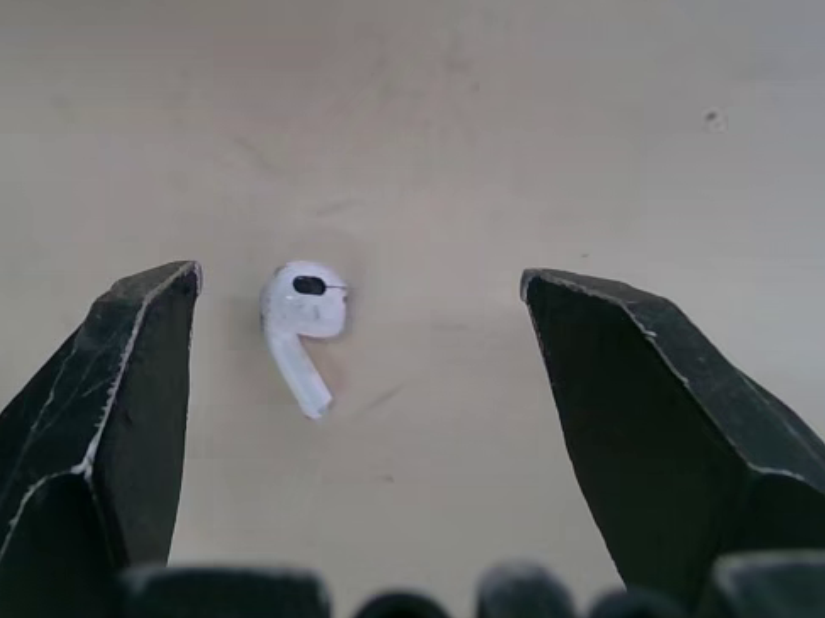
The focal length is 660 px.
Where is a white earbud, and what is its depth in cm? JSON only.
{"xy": [297, 315], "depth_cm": 13.4}
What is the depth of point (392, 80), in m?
0.140
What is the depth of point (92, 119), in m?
0.133
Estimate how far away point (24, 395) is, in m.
0.066
